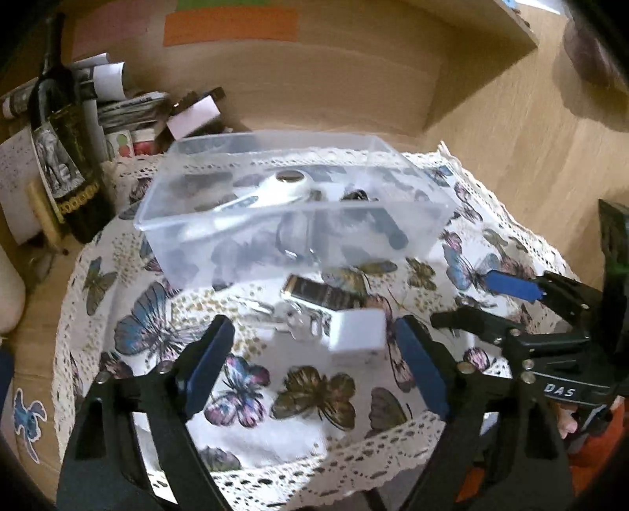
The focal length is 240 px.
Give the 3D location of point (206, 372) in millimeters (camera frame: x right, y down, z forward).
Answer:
(-40, 44, 75)

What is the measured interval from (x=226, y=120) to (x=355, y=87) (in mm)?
238

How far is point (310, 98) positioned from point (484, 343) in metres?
0.435

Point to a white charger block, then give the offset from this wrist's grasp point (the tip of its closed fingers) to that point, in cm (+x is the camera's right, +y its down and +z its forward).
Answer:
(356, 330), offset (2.6, 1.3, 1.5)

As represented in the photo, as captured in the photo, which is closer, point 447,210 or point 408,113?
point 447,210

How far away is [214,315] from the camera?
0.551ft

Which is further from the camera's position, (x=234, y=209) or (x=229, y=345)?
(x=234, y=209)

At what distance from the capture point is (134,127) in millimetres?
202

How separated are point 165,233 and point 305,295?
111 millimetres

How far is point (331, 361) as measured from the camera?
6.18 inches

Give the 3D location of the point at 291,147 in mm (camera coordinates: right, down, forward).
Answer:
(-28, -133, 281)

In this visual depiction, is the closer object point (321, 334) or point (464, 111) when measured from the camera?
point (321, 334)

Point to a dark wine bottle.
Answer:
[63, 142]

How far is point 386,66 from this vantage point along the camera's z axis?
34.0 centimetres

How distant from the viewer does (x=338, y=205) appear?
159mm

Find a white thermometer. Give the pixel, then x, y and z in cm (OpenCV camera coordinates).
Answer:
(271, 193), at (-4.3, -6.2, 23.7)

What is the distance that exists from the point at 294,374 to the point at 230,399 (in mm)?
46

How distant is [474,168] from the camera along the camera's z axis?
36.3 centimetres

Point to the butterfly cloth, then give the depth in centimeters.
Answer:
(315, 397), 13.7 centimeters

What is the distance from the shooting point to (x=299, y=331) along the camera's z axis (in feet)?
0.560

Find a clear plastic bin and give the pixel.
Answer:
[220,220]

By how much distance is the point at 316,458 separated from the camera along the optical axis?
106 mm
